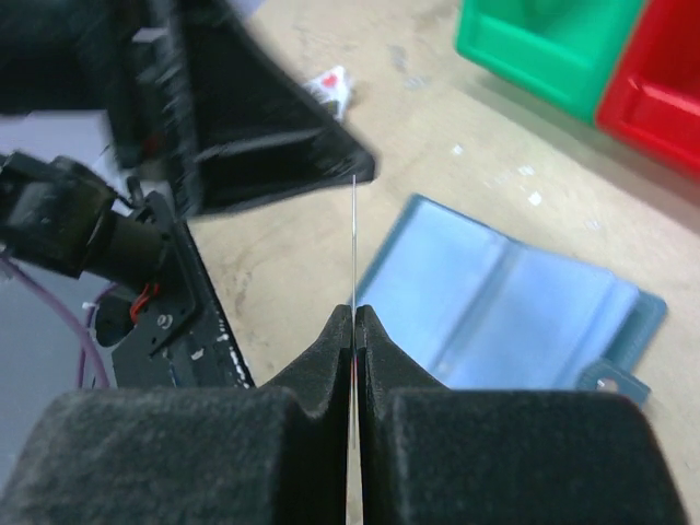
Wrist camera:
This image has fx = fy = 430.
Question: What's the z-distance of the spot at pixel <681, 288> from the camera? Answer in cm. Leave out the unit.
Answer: 20.4

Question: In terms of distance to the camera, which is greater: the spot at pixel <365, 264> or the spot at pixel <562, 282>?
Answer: spot at pixel <365, 264>

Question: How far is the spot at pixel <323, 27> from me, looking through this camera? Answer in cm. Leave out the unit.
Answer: 45.4

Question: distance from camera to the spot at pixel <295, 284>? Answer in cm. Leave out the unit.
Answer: 33.9

